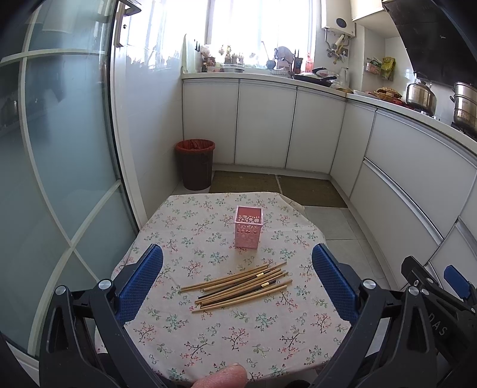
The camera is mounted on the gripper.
* **breadth of the pink perforated plastic basket @ [249, 235]:** 6.9 cm
* **length of the pink perforated plastic basket @ [249, 235]:** 12.0 cm
* **true distance the pink perforated plastic basket @ [249, 235] to the chopstick @ [269, 290]:** 16.0 cm
* **range to the chopstick @ [269, 290]:** 40.7 cm
* **the pink perforated plastic basket @ [249, 235] camera distance:** 49.4 cm
